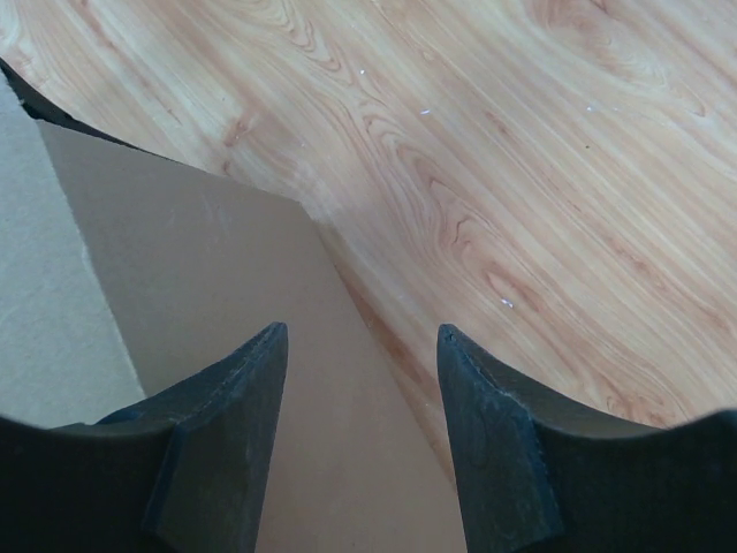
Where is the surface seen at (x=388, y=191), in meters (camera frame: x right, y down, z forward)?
(0.019, -0.066, 0.361)

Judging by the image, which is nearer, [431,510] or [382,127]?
[431,510]

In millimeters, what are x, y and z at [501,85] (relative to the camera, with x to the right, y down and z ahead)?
(109, -150, 355)

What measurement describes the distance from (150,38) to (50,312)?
369 millimetres

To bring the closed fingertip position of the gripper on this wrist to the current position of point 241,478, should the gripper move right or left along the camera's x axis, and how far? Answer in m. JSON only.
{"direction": "left", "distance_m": 0.020}

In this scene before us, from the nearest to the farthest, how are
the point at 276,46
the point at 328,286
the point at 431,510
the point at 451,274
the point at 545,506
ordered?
the point at 545,506, the point at 431,510, the point at 328,286, the point at 451,274, the point at 276,46

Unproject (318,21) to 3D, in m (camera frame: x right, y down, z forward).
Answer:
(-0.041, -0.217, 0.383)

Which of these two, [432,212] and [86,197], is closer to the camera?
[86,197]

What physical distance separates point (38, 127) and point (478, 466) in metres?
0.163

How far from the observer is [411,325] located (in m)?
0.348

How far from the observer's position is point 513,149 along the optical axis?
0.349 m

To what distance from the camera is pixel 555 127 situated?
34.6 centimetres

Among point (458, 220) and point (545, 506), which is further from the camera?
point (458, 220)

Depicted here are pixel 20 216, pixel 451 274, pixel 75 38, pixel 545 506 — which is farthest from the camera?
pixel 75 38

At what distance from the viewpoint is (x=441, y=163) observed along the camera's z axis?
35.7 centimetres

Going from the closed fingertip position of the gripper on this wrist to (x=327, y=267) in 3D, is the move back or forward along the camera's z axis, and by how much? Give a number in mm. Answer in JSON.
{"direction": "forward", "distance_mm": 191}

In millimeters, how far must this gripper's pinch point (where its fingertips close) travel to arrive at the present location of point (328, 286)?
172

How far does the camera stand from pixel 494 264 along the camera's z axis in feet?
1.127

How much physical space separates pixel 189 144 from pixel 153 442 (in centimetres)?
38.0

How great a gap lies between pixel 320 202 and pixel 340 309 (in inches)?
3.92

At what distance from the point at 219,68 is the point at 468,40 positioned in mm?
215

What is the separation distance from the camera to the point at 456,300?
1.133ft

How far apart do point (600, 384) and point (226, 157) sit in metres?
0.348

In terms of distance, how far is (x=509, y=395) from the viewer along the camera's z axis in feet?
0.282

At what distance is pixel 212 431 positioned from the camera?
3.12 inches

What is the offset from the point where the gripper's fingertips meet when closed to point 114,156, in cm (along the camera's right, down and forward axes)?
(-9.1, -6.5, 2.3)

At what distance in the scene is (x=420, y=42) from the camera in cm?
36.8
